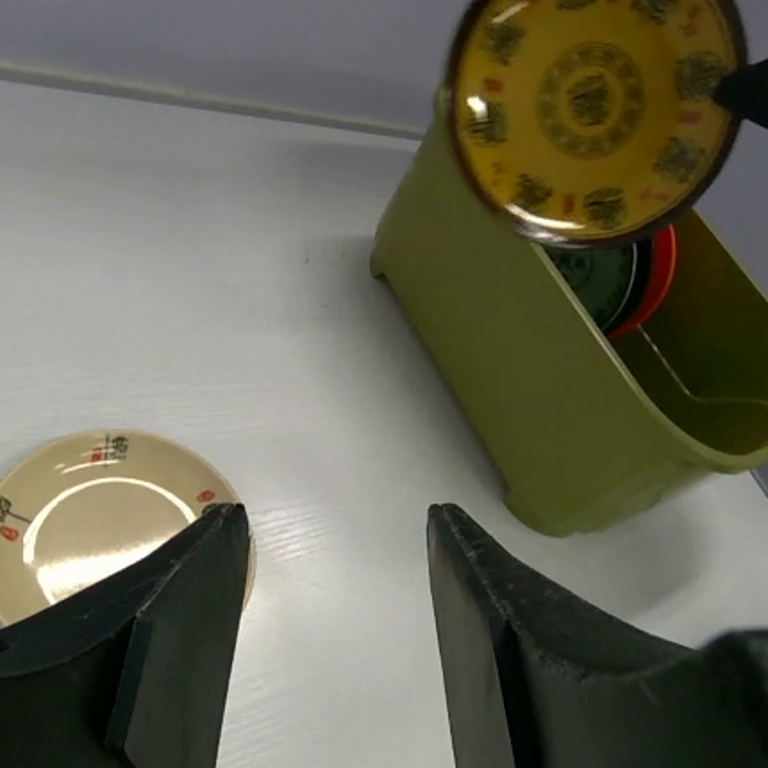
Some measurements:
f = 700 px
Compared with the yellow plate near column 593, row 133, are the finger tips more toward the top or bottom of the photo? Bottom
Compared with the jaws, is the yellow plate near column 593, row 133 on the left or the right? Right
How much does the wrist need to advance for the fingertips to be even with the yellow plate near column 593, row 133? About 25.4 centimetres
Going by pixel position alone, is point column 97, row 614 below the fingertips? Yes
